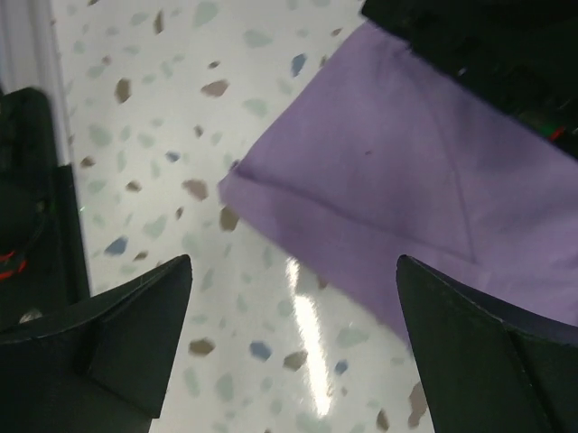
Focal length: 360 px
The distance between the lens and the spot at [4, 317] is 289 millimeters.
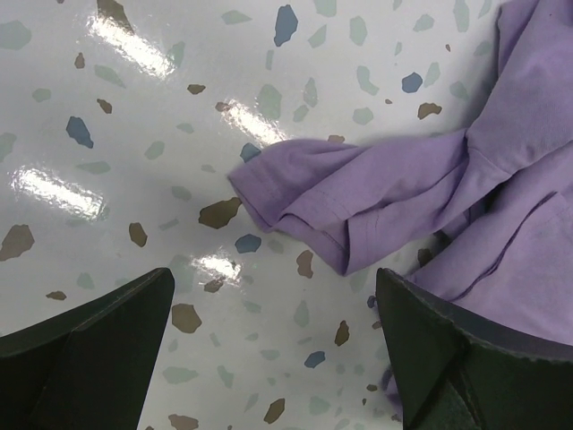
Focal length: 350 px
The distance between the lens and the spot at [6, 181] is 163 millimeters.
